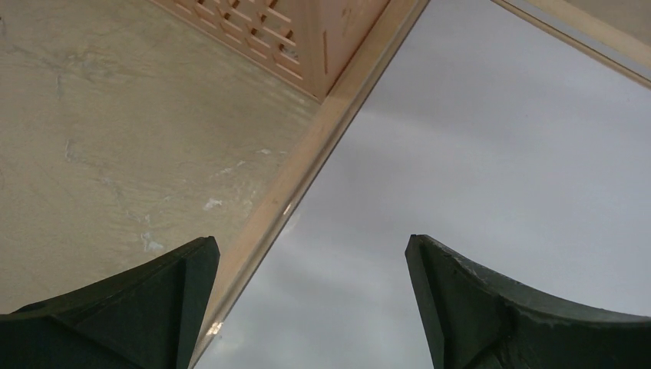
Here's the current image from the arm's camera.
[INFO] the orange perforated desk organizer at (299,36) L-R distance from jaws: 0.007 m to the left.
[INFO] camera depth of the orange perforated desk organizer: 0.164 m.
